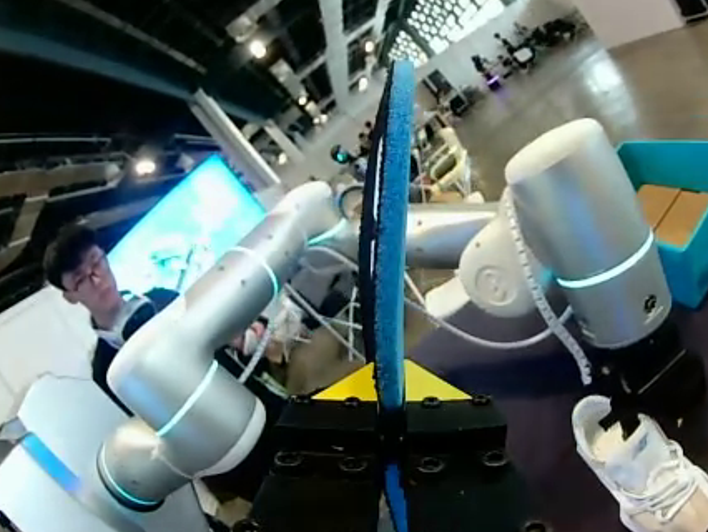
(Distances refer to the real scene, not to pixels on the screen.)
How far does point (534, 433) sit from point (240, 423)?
18.59 inches

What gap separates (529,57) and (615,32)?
2.678 m

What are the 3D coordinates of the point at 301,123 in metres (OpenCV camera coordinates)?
(-1.248, -3.189, 7.443)

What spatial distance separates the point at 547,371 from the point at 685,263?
1.088 feet

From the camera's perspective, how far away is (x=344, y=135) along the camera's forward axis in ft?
24.069

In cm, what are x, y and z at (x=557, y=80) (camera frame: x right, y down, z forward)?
(331.6, -303.6, 446.7)

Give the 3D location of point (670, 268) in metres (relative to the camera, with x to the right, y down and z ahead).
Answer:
(0.495, 0.018, 0.385)

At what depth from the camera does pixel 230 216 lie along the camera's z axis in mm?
1808

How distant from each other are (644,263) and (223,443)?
0.431 metres

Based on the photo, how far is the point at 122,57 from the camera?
3925 millimetres

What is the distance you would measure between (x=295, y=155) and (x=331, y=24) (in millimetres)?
3060

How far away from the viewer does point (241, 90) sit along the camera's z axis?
687.7 cm

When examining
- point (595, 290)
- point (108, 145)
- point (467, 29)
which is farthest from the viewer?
point (467, 29)

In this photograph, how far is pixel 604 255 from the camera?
217 millimetres

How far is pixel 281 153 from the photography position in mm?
7446

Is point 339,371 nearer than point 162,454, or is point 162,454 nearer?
point 162,454

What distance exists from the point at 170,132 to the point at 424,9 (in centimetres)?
630.1

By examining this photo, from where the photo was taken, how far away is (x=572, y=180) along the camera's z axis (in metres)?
0.211

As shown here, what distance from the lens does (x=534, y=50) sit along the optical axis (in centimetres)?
588.6

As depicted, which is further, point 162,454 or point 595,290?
point 162,454

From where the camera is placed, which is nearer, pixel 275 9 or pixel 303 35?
pixel 275 9

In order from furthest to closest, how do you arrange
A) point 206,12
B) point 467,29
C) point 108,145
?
point 467,29 → point 108,145 → point 206,12

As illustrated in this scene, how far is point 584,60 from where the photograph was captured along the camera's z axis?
4218mm
